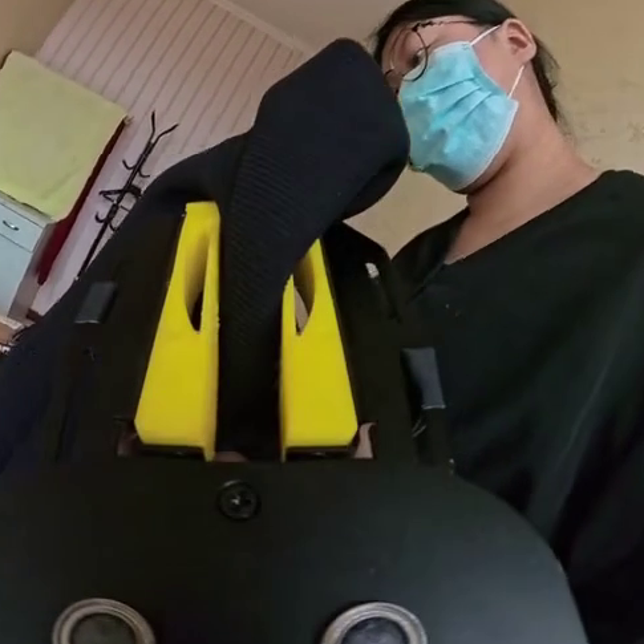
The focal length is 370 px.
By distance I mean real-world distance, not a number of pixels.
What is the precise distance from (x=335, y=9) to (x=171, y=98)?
4.086ft

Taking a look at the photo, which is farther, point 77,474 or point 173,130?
point 173,130

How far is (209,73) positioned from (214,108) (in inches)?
10.03

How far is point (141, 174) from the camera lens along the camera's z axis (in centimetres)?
202.0

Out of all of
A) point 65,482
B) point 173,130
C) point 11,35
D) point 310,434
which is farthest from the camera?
point 173,130

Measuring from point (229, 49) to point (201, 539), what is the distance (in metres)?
2.785

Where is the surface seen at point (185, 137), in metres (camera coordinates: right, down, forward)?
(-0.877, -1.166, 2.085)

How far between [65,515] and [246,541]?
28 mm

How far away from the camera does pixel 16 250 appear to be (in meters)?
1.571

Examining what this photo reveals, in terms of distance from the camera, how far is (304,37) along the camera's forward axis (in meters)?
2.166

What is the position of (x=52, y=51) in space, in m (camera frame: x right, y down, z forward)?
(-1.713, -1.625, 1.507)

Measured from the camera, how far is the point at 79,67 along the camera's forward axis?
162.7 centimetres

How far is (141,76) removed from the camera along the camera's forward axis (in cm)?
183.1

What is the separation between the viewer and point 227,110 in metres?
2.154

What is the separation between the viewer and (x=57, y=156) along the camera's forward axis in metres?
1.635

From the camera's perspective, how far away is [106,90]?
1.763 metres

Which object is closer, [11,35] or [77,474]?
[77,474]

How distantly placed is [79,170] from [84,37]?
95.8cm

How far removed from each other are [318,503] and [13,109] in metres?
2.487

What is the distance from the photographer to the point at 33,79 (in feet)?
4.564

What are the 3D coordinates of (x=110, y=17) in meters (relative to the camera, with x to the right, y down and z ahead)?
(-1.368, -1.927, 1.604)

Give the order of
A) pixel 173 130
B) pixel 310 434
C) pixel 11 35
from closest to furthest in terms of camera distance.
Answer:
1. pixel 310 434
2. pixel 11 35
3. pixel 173 130

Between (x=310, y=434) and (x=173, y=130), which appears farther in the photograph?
(x=173, y=130)
